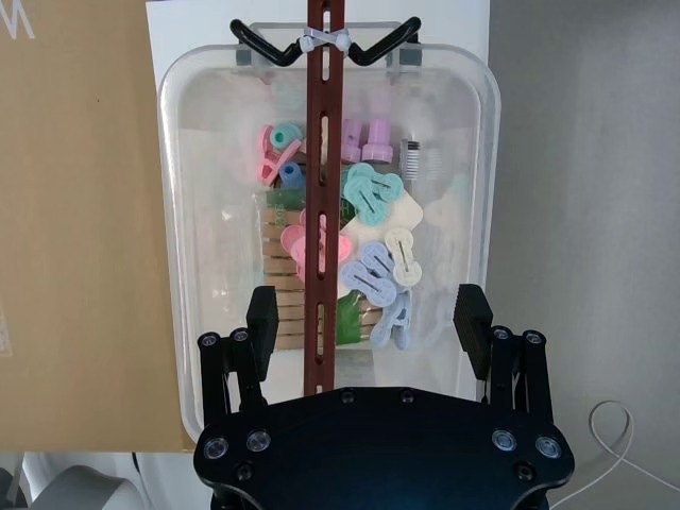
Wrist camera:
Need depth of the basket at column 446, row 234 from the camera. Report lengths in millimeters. 395 millimeters
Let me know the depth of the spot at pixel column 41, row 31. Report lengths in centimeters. 40.6 centimeters
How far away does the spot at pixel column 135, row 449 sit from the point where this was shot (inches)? 20.1 inches
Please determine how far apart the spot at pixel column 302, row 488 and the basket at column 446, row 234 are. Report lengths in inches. 12.8 inches
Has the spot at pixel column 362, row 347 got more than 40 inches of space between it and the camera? no
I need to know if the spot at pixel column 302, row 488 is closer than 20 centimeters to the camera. yes
